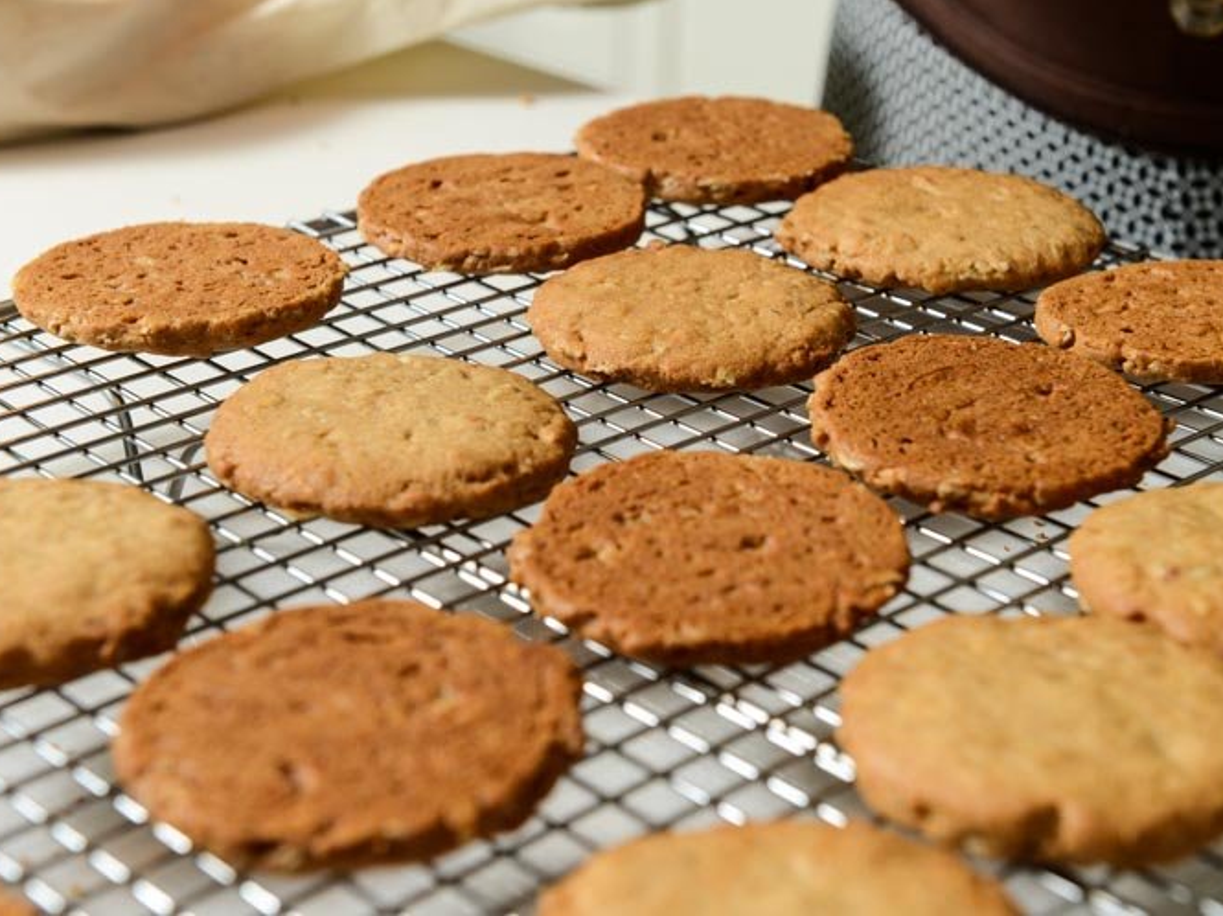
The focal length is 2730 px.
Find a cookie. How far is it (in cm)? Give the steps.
Pixel: (352, 736)
Edges: (116, 755), (576, 714)
Size in the image = √((576 − 116)² + (755 − 714)²) = 462 px
Actual size ≈ 6.9 cm
Depth = focal length × actual size / size in the image = 2730 × 6.9 / 462 = 40.8 cm
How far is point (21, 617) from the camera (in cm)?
43.3
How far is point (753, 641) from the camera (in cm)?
43.9
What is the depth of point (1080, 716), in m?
0.416
